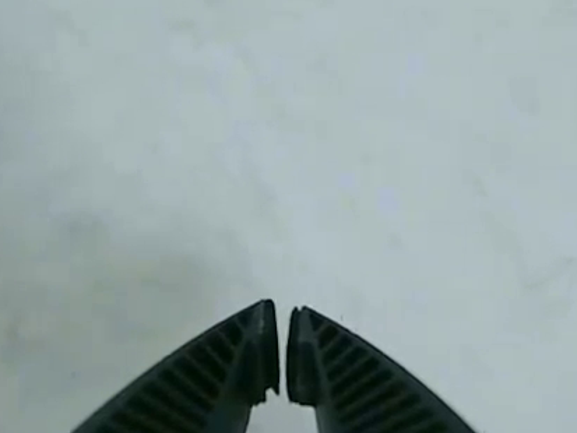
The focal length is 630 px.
Prompt: Please compare the spot at pixel (555, 280) and the spot at pixel (200, 356) and say which is nearer to the camera.
Response: the spot at pixel (200, 356)

Prompt: please estimate depth for the bare table near (405, 106)
Round it. Say it as you would aloud.
Response: fifteen centimetres

Prompt: Range to the spot at pixel (292, 228)? Round it. Say it as you would aloud.
Response: sixteen centimetres

Prompt: For the log: distance between the spot at pixel (70, 59) and the bare table near (405, 106)? Round it. Say it as you would aloud.
Response: eight centimetres

Prompt: Tell me the distance from the viewpoint to the spot at pixel (70, 59). Round it. Say it as you would aloud.
Response: sixteen centimetres

Prompt: So how far away from us is the spot at pixel (92, 355) in this picture? Round it. Say it as you would aloud.
Response: sixteen centimetres

Prompt: What's the camera depth reading for the spot at pixel (194, 243)? Round it. Say it as you would aloud.
Response: sixteen centimetres

